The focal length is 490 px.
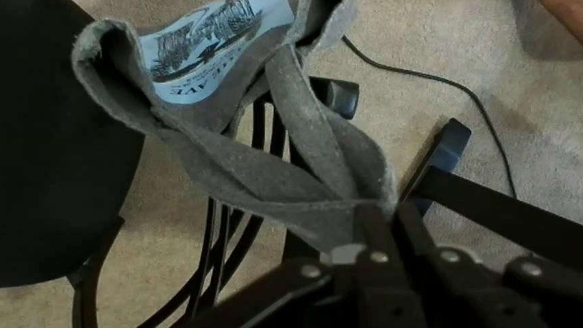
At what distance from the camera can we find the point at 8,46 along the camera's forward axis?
0.632m

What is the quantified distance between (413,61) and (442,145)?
234mm

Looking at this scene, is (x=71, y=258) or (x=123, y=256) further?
(x=123, y=256)

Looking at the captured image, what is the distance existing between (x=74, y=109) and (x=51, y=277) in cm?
25.6

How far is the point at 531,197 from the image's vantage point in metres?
1.514

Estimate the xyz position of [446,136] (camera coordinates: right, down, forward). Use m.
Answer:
(0.410, -0.071, 1.304)

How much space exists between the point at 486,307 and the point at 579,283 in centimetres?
3.2

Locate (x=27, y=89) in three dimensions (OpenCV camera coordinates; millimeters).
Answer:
(-339, -96, 647)

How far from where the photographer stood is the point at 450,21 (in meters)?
1.315

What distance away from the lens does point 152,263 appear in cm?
124.0

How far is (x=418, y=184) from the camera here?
4.290 ft

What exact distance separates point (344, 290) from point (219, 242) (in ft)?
1.385

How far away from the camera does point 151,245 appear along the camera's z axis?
4.029 feet

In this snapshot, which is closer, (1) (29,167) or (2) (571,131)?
(1) (29,167)

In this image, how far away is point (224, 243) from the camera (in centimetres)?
52.1

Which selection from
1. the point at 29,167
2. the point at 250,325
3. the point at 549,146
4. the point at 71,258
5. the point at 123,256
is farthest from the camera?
the point at 549,146

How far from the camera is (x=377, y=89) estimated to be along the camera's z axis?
130.1 centimetres

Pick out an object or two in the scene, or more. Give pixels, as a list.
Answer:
- bag (210,111)
